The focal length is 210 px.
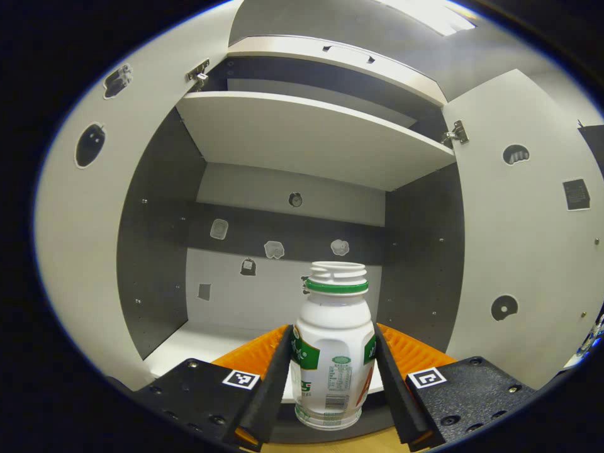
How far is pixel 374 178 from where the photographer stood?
441 mm

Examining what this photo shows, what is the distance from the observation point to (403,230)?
42.3 cm

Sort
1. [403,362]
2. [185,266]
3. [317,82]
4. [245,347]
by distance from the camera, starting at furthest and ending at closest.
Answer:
[185,266]
[317,82]
[245,347]
[403,362]

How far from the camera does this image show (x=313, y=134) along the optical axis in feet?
0.995

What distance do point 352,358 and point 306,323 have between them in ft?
0.123

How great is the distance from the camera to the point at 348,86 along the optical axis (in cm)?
31.5

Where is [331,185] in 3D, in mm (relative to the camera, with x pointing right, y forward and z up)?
(72, 493, 118)

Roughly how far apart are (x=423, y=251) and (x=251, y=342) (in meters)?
0.362

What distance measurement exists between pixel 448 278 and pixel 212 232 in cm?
48.3

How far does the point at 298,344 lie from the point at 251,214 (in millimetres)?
376

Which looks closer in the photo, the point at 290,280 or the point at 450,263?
the point at 450,263

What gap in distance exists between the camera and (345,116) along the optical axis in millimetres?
244

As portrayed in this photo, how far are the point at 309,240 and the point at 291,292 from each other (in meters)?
0.147

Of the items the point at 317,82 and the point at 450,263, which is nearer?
the point at 450,263

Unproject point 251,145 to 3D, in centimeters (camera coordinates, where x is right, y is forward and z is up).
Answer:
(-10.5, 35.8, 18.0)

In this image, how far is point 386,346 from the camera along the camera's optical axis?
9.6 cm

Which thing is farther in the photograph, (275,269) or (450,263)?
(275,269)

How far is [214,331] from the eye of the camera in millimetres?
378

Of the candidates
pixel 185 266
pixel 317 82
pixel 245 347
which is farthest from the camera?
pixel 185 266

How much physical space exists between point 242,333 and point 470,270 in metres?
0.484

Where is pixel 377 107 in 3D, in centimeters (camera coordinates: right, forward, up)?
(15.9, 36.2, 31.4)

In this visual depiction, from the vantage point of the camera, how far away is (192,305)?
0.395m

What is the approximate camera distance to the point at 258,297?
429mm
